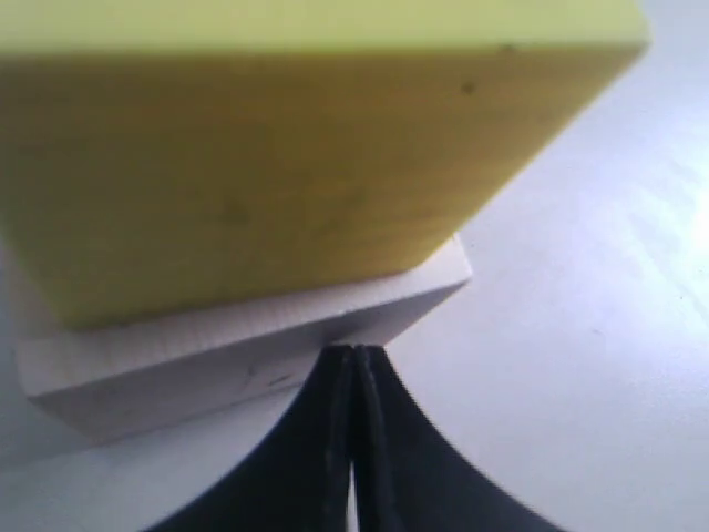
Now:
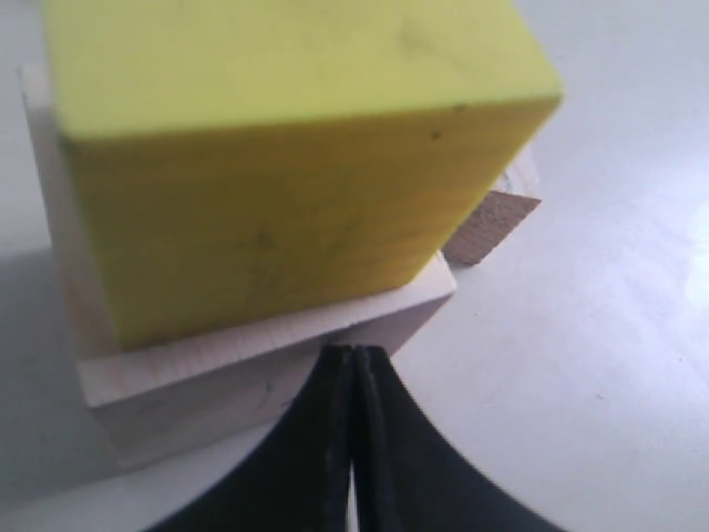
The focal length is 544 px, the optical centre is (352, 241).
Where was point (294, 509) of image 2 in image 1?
on the gripper
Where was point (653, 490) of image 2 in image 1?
[648, 426]
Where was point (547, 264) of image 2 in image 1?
[549, 198]
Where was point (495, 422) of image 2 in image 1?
[489, 357]
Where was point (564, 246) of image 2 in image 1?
[567, 180]
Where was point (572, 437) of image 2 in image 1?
[567, 372]
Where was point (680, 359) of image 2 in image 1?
[682, 297]
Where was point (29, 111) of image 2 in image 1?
out of view
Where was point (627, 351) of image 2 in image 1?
[628, 288]
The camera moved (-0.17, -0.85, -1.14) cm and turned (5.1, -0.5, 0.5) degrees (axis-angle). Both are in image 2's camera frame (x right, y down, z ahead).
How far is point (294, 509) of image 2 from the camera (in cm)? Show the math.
In image 1: it moves with the camera, so can't triangulate
Depth by eye ≈ 6.1 cm
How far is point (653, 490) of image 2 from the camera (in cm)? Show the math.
In image 1: (648, 426)
Lens distortion: small
Without the rotation = (648, 426) rotated by (-5.1, 0.5, -0.5) degrees = (667, 480)
Shift in x = 667 − 653 = 14 px
Pixels from centre = 667 − 352 = 315 px
Depth = (focal length × move right − pixels from centre × move ahead) / shift = (544 × (-0.17) − 315 × (-1.14)) / 14 = (-92.48 − (-359.1)) / 14 = 266.62 / 14 = 19.0 cm
